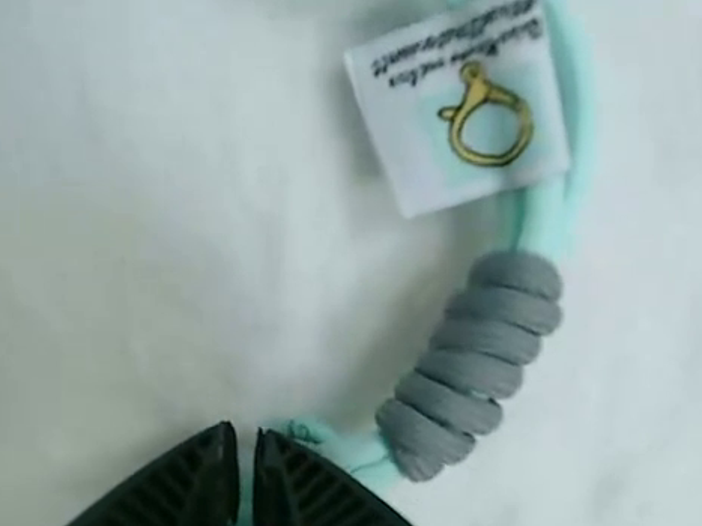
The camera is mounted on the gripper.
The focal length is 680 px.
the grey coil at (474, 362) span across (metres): 0.017
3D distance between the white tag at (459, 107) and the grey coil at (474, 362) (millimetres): 44
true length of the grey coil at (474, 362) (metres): 0.045
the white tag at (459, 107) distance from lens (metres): 0.116
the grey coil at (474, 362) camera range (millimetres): 118
